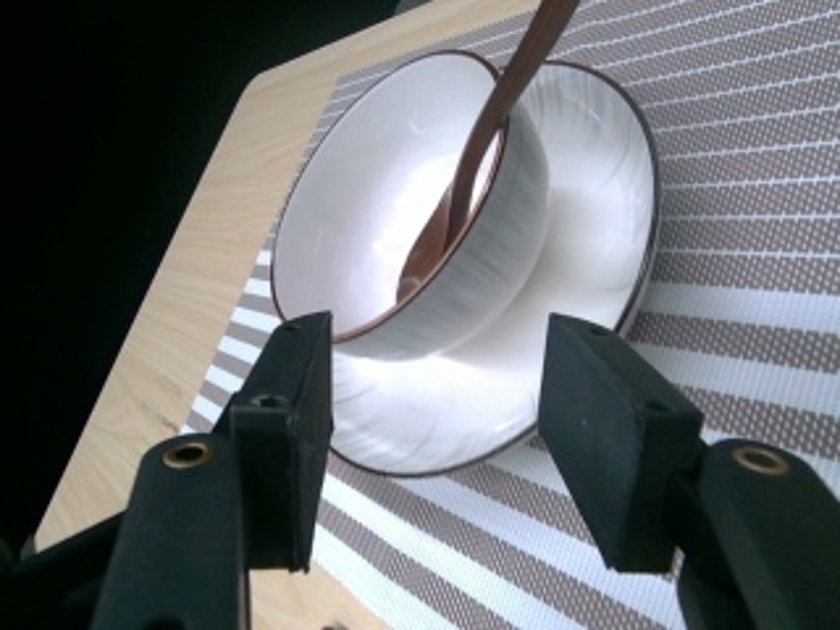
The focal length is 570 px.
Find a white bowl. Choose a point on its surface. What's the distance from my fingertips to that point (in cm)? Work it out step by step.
Where the fingertips would meet: pixel (427, 348), depth ≈ 11.2 cm
White bowl: pixel (376, 174), depth ≈ 24.8 cm
Ahead = object depth - fingertip depth = 24.8 - 11.2 = 13.6 cm
Right of the fingertips ≈ -1.1 cm
Down from the fingertips ≈ -6.7 cm
Straight-line distance = sqrt(ahead^2 + right^2 + down^2) = sqrt(13.6^2 + (-1.1)^2 + (-6.7)^2) = 15.2 cm
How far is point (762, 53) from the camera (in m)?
0.201
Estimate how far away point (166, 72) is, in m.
1.093
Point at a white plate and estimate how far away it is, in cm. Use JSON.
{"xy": [431, 413], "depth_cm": 23.4}
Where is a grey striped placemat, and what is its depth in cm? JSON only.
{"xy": [783, 90], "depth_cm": 19.1}
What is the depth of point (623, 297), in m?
0.188
